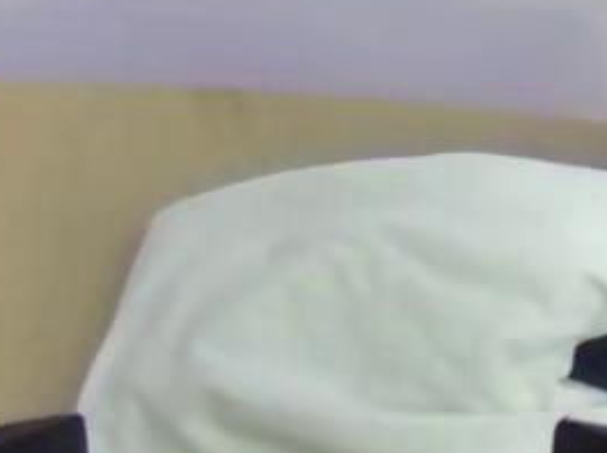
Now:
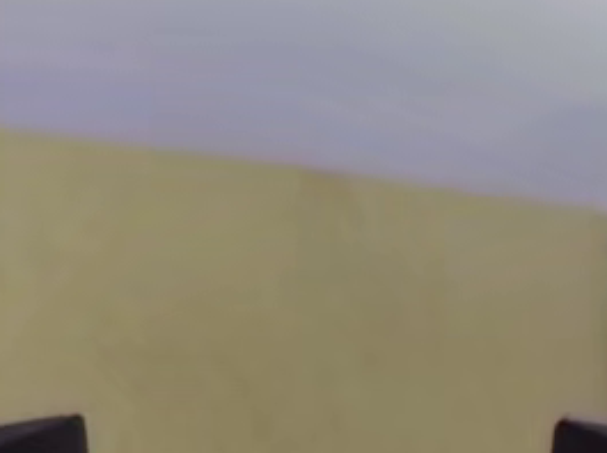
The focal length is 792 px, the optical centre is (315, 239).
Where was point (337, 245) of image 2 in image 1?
[242, 175]
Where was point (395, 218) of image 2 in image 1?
[304, 140]
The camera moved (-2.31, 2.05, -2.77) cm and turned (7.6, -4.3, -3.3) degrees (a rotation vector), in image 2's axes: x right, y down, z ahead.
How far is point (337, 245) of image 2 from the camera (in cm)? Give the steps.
In image 1: (242, 175)
Lens distortion: small
Corrected for the turn = (242, 175) rotated by (-7.6, 4.3, 3.3) degrees = (303, 278)
Parallax in x = 303 − 337 = -34 px
Pixels from centre = 303 − 315 = -12 px
Depth = (focal length × move right − pixels from centre × move ahead) / parallax = (792 × (-2.31) − (-12) × (-2.77)) / (-34) = (-1829.52 − 33.24) / (-34) = -1862.76 / (-34) = 54.8 cm
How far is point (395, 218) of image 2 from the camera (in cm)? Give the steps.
In image 1: (304, 140)
Lens distortion: small
Corrected for the turn = (304, 140) rotated by (-7.6, 4.3, 3.3) degrees = (366, 247)
Parallax in x = 366 − 395 = -29 px
Pixels from centre = 366 − 315 = 51 px
Depth = (focal length × move right − pixels from centre × move ahead) / parallax = (792 × (-2.31) − 51 × (-2.77)) / (-29) = (-1829.52 − (-141.27)) / (-29) = -1688.25 / (-29) = 58.2 cm
